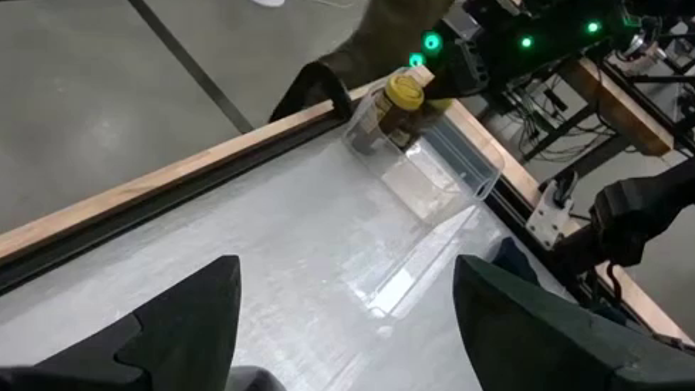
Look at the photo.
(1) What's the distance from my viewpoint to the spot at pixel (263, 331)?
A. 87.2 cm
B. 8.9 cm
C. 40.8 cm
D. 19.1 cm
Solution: C
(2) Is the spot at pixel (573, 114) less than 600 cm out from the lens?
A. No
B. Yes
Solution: B
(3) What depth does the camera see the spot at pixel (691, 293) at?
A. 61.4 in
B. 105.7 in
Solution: B
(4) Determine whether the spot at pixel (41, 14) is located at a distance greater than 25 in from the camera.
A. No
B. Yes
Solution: B
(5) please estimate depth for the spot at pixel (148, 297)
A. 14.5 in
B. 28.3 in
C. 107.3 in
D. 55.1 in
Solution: A
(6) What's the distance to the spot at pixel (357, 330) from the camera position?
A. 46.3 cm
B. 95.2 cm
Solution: A
